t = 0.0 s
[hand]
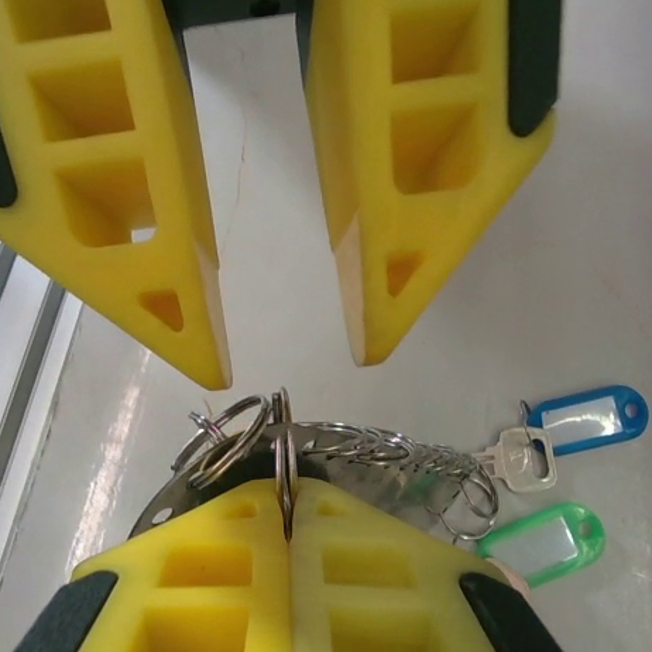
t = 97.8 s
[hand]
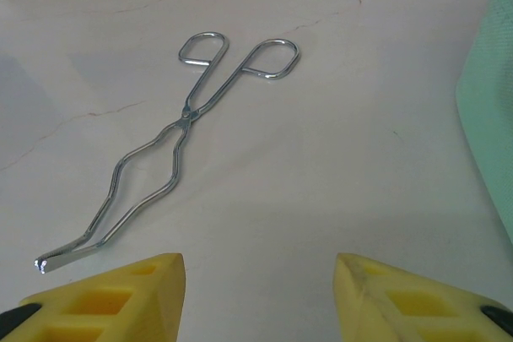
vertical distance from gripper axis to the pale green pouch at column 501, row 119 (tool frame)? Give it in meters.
up: 0.019 m
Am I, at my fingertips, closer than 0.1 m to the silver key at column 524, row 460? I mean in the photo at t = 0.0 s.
no
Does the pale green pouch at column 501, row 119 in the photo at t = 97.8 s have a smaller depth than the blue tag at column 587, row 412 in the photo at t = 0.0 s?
yes
